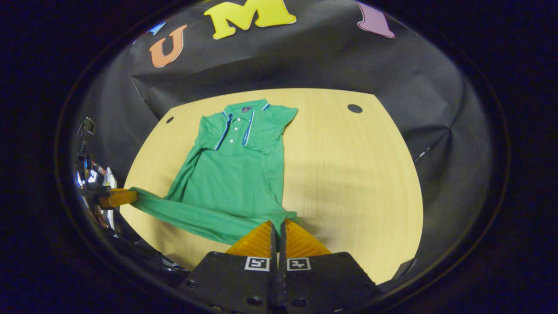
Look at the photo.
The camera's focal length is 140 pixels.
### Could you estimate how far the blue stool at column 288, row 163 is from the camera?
The camera can't see the blue stool from here.

### I'm wondering how far point column 180, row 233 is from point column 188, row 173.
The 3D distance between point column 188, row 173 and point column 180, row 233 comes to 17.6 cm.

### In terms of depth, which comes first from the camera: point column 176, row 137 or the shirt at column 235, row 174?
In the depth comparison of point column 176, row 137 and the shirt at column 235, row 174, the closer one is the shirt at column 235, row 174.

### Ranking point column 202, row 127 and point column 227, row 78 by distance from the camera, which comes out farther?
Between point column 202, row 127 and point column 227, row 78, the one lying at greater depth is point column 227, row 78.

